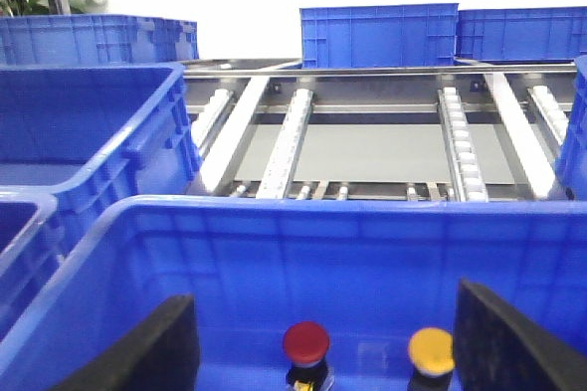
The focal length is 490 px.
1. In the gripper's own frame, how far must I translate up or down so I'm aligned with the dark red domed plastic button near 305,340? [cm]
Down by 18.4 cm
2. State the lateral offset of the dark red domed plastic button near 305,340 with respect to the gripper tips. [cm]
Left by 1.2 cm
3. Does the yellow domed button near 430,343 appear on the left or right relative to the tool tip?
Right
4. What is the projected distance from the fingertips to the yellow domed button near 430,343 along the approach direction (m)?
0.223 m
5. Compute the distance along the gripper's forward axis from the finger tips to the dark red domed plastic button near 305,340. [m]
0.235 m
